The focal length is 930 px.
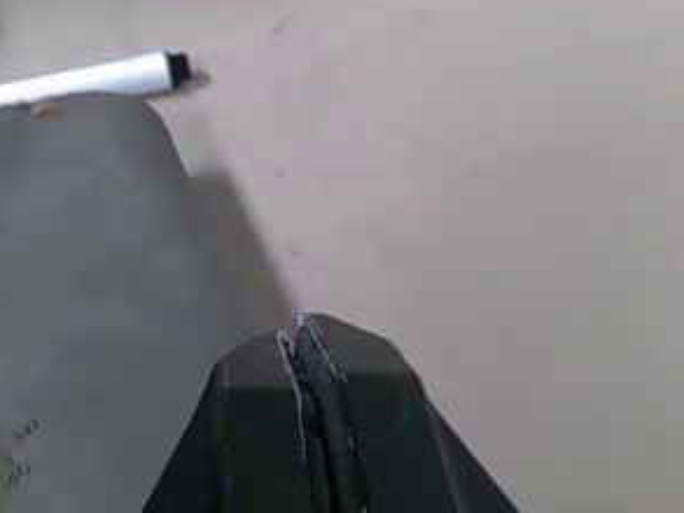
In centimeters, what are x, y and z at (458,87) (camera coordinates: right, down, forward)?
(2.8, -4.1, 23.7)

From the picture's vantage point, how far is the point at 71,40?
0.250m

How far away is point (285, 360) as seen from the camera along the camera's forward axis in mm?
83

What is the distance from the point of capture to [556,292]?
19.5cm

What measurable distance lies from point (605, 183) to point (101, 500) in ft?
0.445

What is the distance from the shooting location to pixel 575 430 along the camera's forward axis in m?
0.174

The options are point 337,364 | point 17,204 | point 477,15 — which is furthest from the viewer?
point 477,15

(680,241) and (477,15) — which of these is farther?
(477,15)

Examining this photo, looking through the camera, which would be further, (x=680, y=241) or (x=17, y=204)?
(x=680, y=241)

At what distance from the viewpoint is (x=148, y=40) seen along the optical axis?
25.0cm

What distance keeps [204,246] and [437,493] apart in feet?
0.337

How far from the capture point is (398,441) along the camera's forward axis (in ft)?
0.236

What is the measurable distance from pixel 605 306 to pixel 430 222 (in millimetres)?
40

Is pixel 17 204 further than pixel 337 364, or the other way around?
pixel 17 204

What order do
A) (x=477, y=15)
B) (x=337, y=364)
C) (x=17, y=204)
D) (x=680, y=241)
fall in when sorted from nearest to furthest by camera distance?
1. (x=337, y=364)
2. (x=17, y=204)
3. (x=680, y=241)
4. (x=477, y=15)

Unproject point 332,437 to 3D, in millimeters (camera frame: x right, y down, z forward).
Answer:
(-1, 14, 73)

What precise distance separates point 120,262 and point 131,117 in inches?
1.57

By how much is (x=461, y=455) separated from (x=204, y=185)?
149mm

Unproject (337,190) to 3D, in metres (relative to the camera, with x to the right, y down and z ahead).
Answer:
(-0.001, -0.015, 0.214)

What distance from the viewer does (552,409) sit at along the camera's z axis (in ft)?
0.580

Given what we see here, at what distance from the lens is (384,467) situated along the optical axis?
0.069 meters

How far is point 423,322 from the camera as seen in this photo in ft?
0.624

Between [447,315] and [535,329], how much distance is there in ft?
0.056
